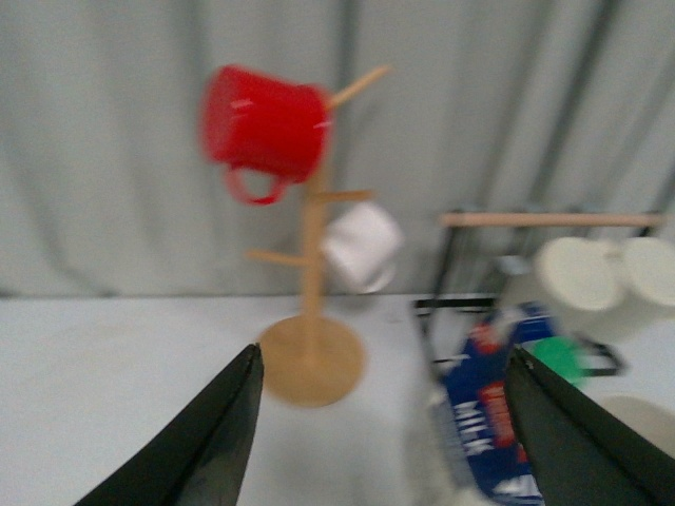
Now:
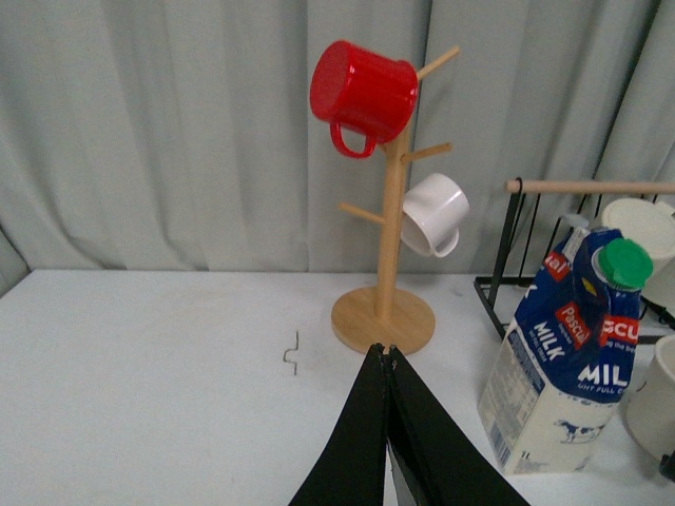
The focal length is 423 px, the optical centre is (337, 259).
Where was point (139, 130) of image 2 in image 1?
[5, 146]
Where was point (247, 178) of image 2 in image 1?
[149, 202]
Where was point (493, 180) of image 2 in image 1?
[430, 204]
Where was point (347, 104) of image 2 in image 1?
[241, 145]
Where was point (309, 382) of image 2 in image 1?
hidden
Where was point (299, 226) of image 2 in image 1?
[215, 251]
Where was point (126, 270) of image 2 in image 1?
[16, 299]
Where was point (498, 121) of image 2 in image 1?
[434, 143]
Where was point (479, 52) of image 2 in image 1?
[412, 67]
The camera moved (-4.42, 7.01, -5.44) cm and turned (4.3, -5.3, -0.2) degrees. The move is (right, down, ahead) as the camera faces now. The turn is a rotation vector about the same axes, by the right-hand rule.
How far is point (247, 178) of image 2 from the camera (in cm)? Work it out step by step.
Match in image 1: (149, 202)
Lens distortion: small
Without the rotation = (149, 202) rotated by (-4.3, 5.3, 0.2) degrees = (195, 235)
Parallax in y = 235 - 178 = 57 px
Pixels from centre = 235 - 259 = -24 px
Depth = (focal length * move down - pixels from centre * move ahead) / parallax = (423 * 7.01 - (-24) * (-5.44)) / 57 = (2965.23 - 130.56) / 57 = 2834.67 / 57 = 49.7 cm
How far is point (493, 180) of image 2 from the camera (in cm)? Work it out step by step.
Match in image 1: (430, 204)
Lens distortion: small
Without the rotation = (430, 204) rotated by (-4.3, 5.3, 0.2) degrees = (471, 235)
Parallax in y = 235 - 180 = 55 px
Pixels from centre = 235 - 259 = -24 px
Depth = (focal length * move down - pixels from centre * move ahead) / parallax = (423 * 7.01 - (-24) * (-5.44)) / 55 = (2965.23 - 130.56) / 55 = 2834.67 / 55 = 51.5 cm
